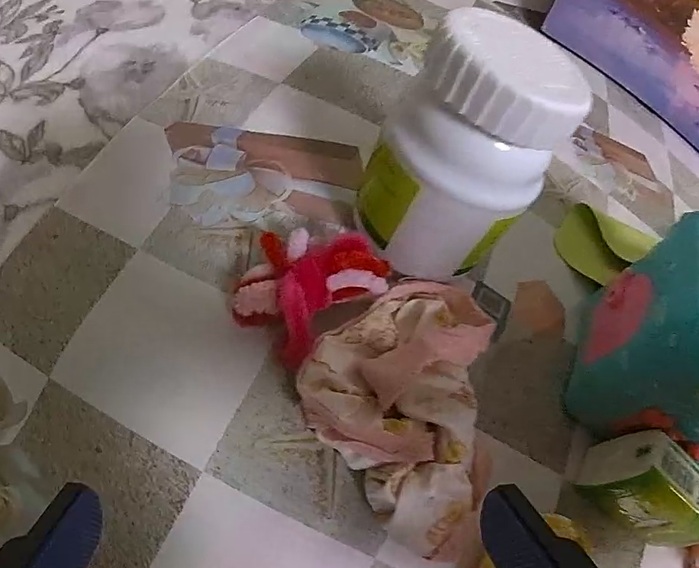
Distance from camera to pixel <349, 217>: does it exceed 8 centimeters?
yes
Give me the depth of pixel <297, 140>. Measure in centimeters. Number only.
21.8
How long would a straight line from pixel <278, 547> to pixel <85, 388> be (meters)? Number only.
0.087
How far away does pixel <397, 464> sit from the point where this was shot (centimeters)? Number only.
13.8
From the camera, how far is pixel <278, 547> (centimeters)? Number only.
13.4
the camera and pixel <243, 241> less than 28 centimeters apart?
yes
